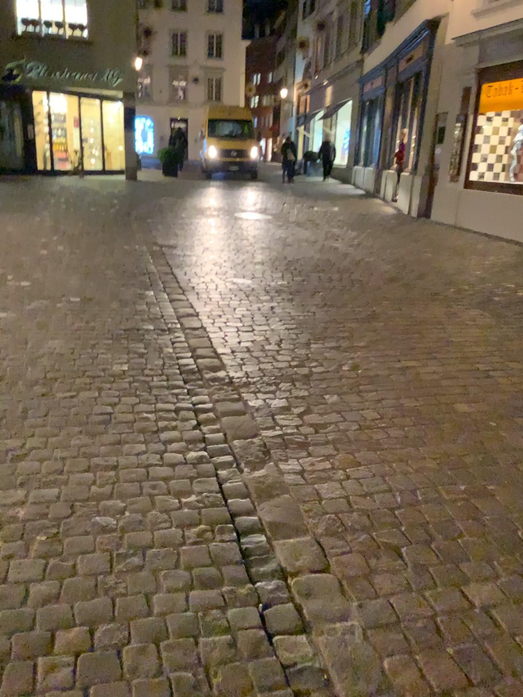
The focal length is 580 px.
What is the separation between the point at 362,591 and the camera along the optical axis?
1.76m

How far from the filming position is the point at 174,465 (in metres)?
2.36

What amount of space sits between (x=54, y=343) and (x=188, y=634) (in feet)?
7.90

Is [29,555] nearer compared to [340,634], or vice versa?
[340,634]

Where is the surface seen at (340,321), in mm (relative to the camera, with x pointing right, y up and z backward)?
(603, 147, -4375)

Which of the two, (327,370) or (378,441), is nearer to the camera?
(378,441)

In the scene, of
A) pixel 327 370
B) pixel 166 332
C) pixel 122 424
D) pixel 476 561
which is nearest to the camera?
pixel 476 561

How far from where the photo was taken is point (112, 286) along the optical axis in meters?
4.89

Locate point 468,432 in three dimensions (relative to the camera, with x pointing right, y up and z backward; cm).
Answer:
(99, -44, -277)

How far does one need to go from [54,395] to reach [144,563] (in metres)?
1.34

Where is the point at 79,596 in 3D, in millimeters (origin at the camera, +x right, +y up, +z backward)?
(-515, -725, -1647)

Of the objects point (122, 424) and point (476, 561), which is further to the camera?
point (122, 424)

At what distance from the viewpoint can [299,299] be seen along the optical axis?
488 centimetres

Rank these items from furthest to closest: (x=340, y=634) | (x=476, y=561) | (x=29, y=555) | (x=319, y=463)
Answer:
(x=319, y=463), (x=476, y=561), (x=29, y=555), (x=340, y=634)

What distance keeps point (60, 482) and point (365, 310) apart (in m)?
3.07

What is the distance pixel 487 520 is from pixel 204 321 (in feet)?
8.39

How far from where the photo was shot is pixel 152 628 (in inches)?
61.6

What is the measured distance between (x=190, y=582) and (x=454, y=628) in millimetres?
770

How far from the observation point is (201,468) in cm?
236

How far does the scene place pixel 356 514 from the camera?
2117 mm

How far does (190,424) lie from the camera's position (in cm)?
271

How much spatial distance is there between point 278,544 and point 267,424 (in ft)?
2.86

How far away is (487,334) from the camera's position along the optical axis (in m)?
4.28
